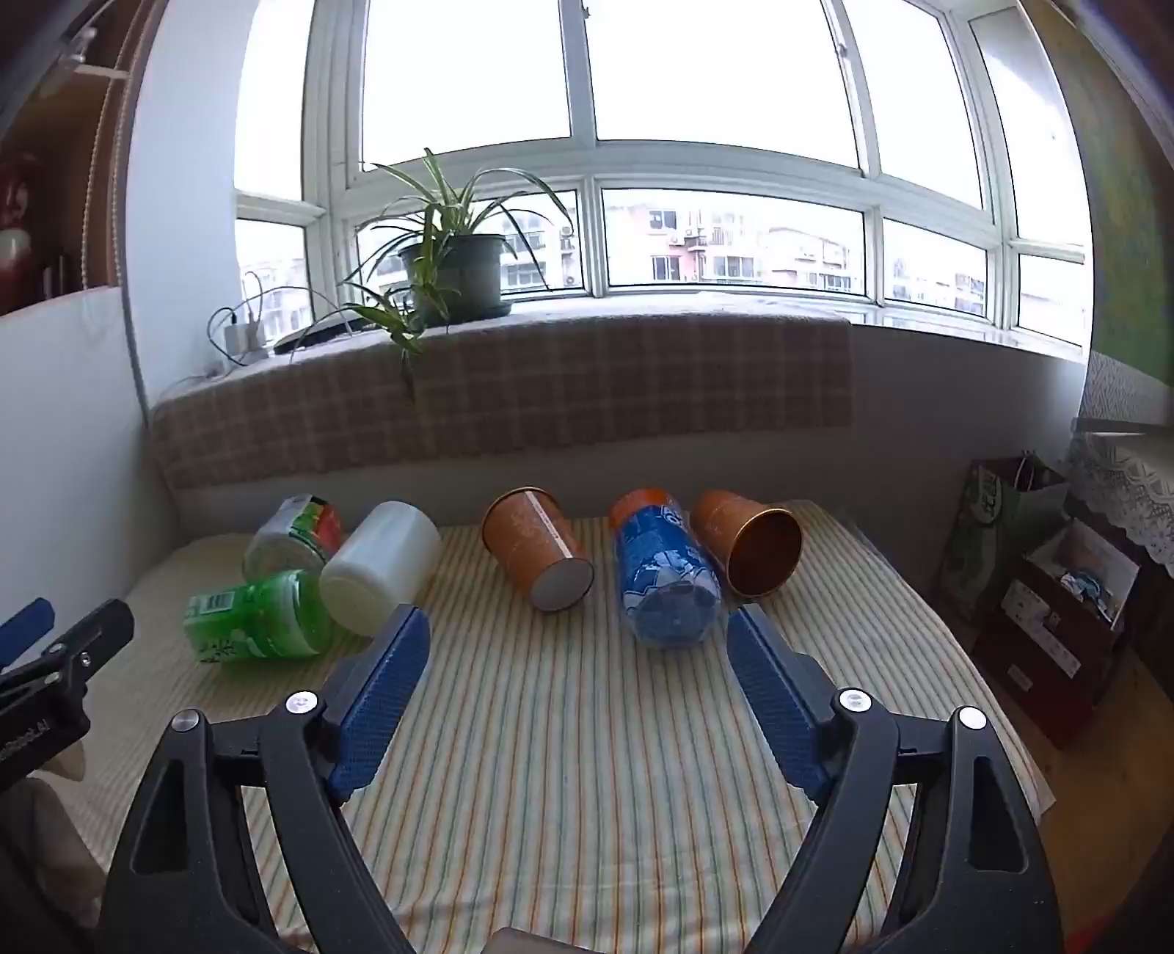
### Can the camera see the orange cup right now? Reply YES or NO.
YES.

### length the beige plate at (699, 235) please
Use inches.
The camera can't see the beige plate from here.

### How wide is the blue cup, for grasping purposes, in inches?
Measured across, the blue cup comes to 3 inches.

